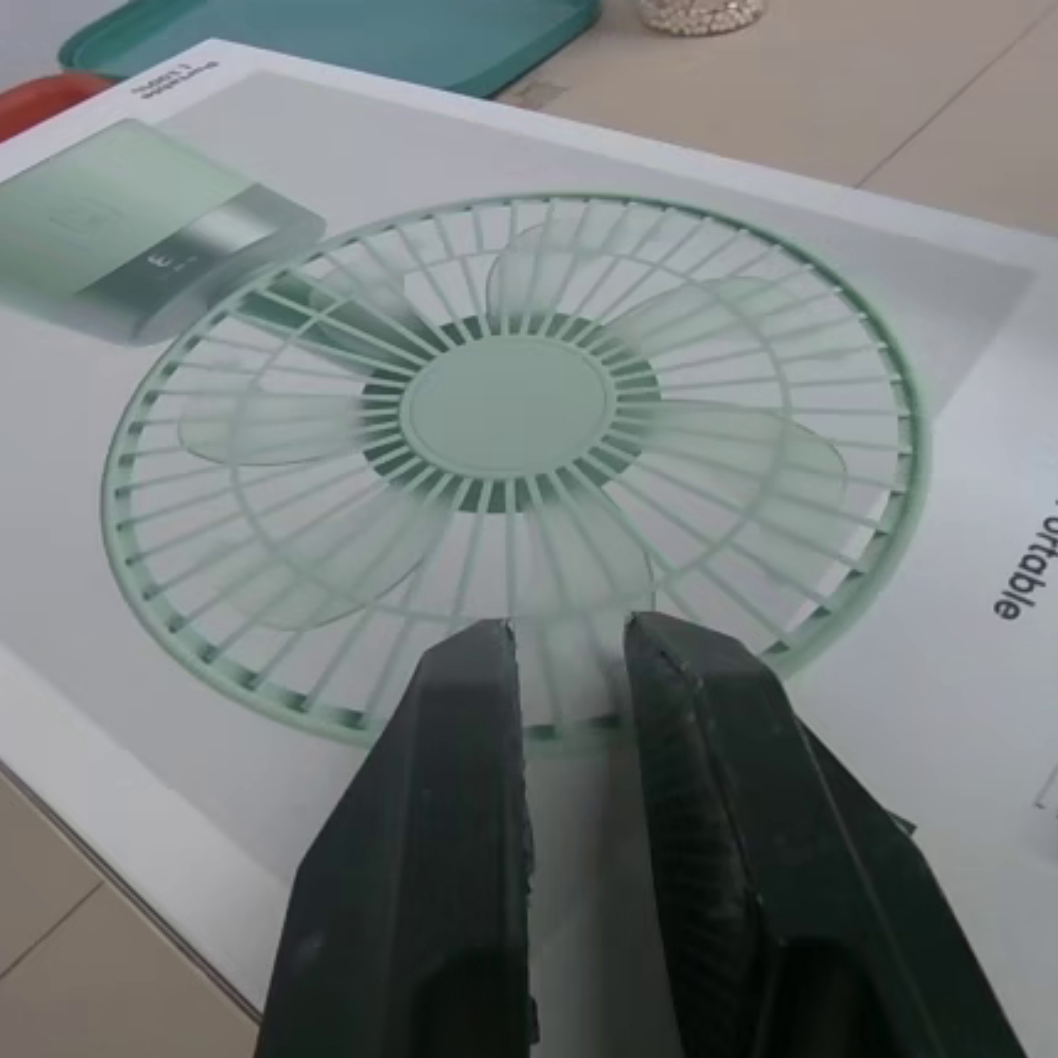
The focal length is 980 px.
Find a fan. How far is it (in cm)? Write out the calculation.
Position in the image: (548, 413)
Edges: (107, 471), (923, 471)
Size in the image = 923 − 107 = 816 px
True size ≈ 10.5 cm
Depth = focal length × true size / size in the image = 980 × 10.5 / 816 = 12.6 cm
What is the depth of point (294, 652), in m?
0.109
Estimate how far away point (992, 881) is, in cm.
8.5
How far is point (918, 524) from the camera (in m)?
0.112
